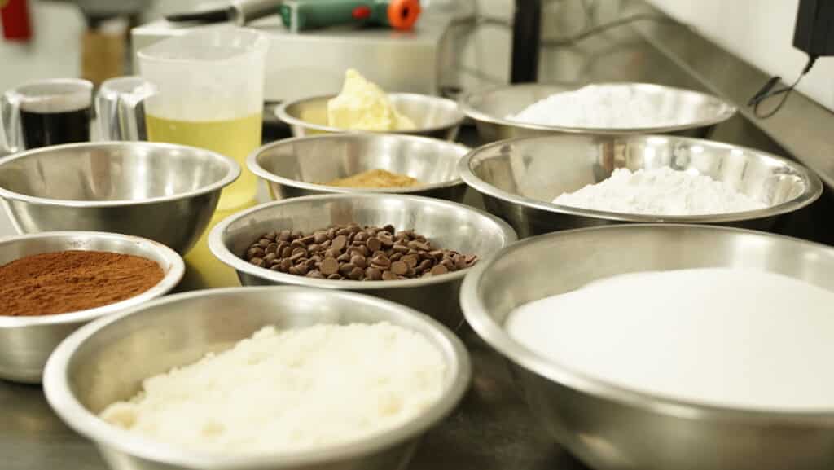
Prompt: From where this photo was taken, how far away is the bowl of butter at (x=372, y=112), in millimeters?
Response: 1193 mm.

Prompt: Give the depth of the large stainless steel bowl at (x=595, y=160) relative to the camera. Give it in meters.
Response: 1.049 m.

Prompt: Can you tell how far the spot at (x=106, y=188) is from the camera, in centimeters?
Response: 105.2 cm.

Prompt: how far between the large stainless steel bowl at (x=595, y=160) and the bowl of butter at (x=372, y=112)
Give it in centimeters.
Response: 23.1 cm.

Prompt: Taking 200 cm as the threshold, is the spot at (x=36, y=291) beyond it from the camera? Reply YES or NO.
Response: NO.

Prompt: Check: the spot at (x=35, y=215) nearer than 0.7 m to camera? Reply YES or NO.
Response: NO.

